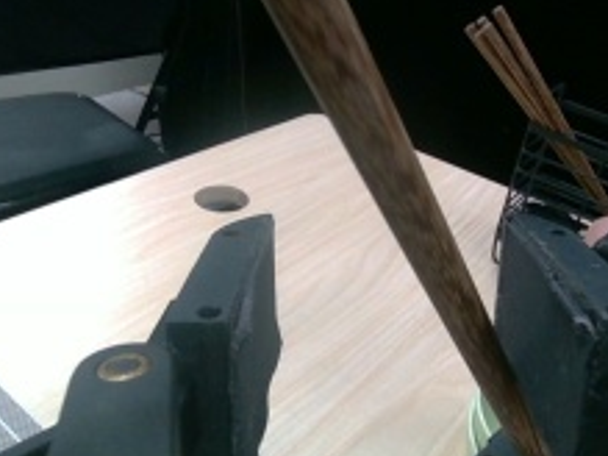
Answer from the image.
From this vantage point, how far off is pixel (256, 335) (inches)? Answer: 3.4 inches.
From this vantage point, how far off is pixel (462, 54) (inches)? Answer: 45.9 inches.
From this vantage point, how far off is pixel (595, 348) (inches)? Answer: 2.7 inches.
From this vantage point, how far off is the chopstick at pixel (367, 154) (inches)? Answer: 2.8 inches.
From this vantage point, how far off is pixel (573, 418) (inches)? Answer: 2.9 inches.
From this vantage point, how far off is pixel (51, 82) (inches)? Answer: 63.7 inches.
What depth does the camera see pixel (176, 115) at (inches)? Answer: 66.9 inches.
